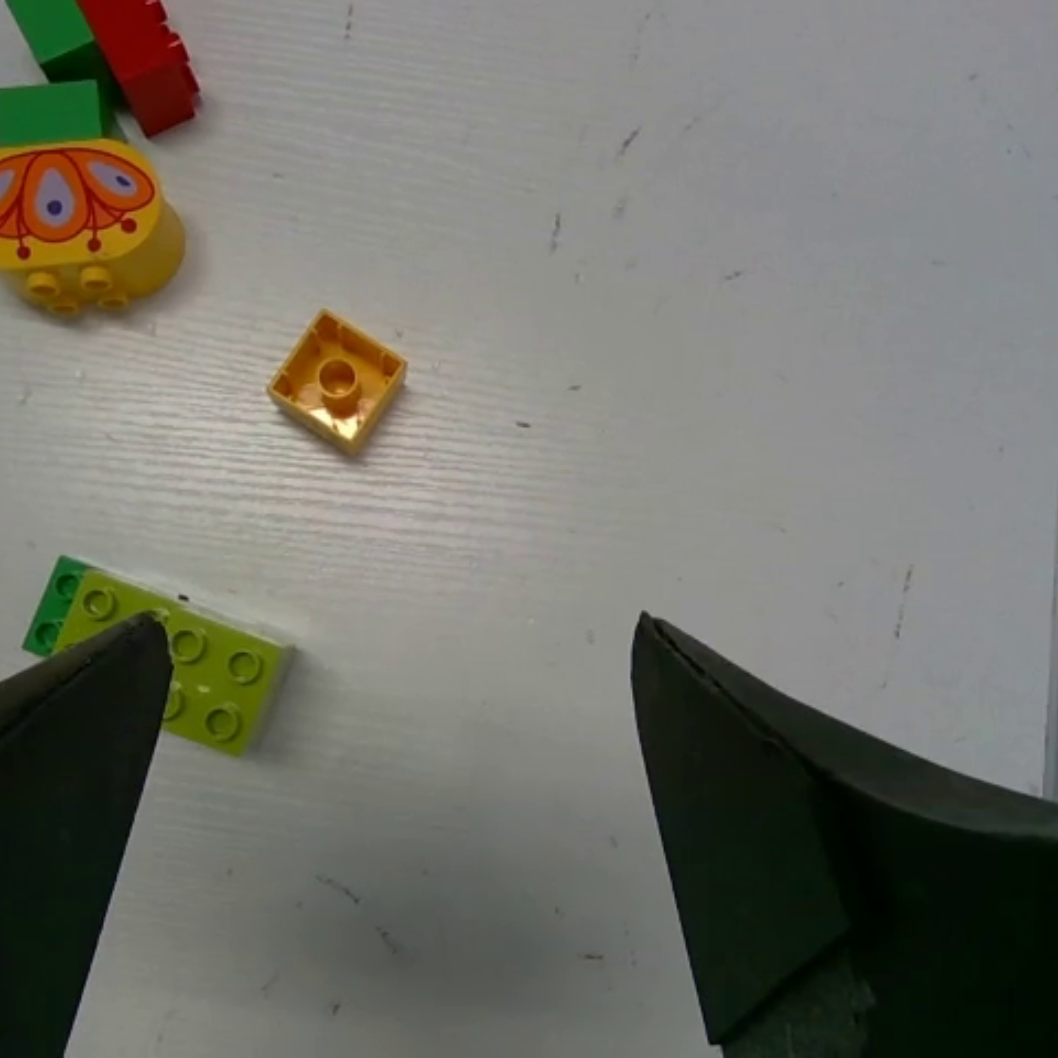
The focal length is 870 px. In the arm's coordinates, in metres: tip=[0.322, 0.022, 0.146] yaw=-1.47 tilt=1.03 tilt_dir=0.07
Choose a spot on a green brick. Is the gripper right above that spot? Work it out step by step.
Green brick: pixel (29, 115)
Where the gripper would land: (394, 649)
Offset right in the picture ≈ -0.114 m
Offset up in the picture ≈ 0.158 m
Picture right, in the arm's axes = (cos(yaw), sin(yaw)) = (cos(-1.47), sin(-1.47)) = (0.101, -0.995)
Picture up, in the arm's axes = (-sin(yaw), cos(yaw)) = (0.995, 0.101)
Move = offset right × picture right + offset up × picture up = -0.114 × (0.101, -0.995) + 0.158 × (0.995, 0.101) = (0.146, 0.129) m
Target = tip + move = (0.322, 0.022) + (0.146, 0.129) = (0.468, 0.151) m
Length of the move = √(0.146² + 0.129²) = 0.195 m
Lined up (within 0.02 m)? 0.195 ≥ 0.02, so no
